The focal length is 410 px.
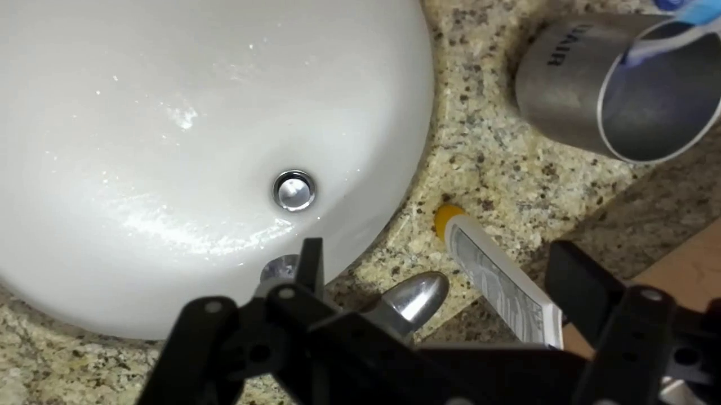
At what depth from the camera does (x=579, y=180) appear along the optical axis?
37.1 cm

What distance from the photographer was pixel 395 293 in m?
0.38

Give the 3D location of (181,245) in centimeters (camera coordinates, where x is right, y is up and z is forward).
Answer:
(-15.3, -3.5, 35.1)

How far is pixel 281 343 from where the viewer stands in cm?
11.4

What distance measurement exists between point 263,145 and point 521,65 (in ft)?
0.67

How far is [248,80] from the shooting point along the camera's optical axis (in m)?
0.30

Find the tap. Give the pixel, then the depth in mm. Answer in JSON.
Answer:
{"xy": [419, 295], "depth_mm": 377}

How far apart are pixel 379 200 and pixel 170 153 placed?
0.560 ft

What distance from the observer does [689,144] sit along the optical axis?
23.3 centimetres

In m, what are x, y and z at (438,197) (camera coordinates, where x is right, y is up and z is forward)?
(0.066, 0.006, 0.357)

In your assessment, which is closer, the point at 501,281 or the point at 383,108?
the point at 501,281

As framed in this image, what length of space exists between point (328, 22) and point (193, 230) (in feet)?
0.65

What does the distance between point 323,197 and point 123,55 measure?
17.5 centimetres

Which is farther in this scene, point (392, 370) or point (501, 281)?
point (501, 281)

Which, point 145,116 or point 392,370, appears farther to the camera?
point 145,116

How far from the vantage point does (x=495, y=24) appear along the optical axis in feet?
1.01

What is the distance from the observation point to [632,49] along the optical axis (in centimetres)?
22.1

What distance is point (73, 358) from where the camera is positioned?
1.216ft
